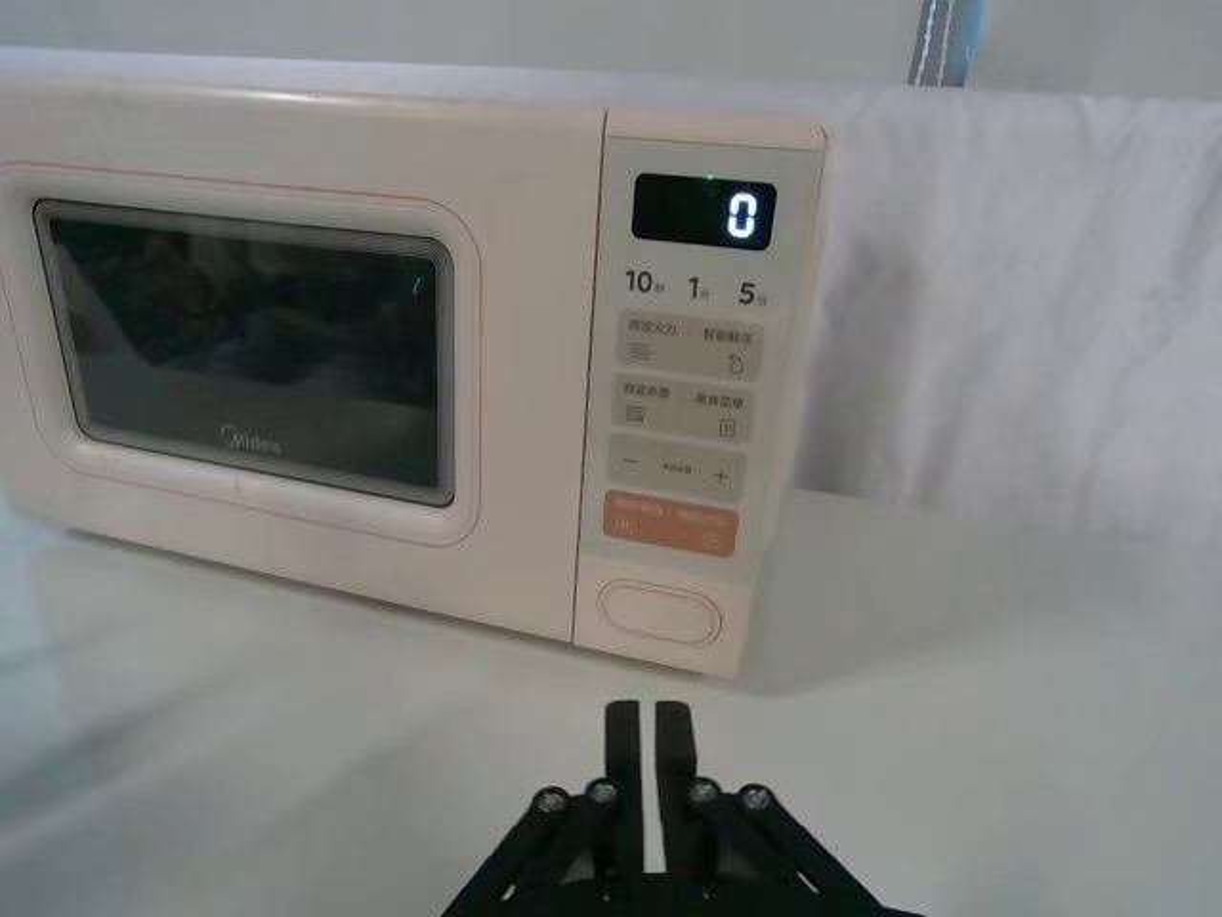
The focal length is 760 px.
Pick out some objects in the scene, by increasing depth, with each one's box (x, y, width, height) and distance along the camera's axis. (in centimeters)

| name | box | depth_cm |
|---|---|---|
| white microwave oven | [0, 50, 827, 624] | 31.8 |
| white cloth curtain | [798, 88, 424, 455] | 59.1 |

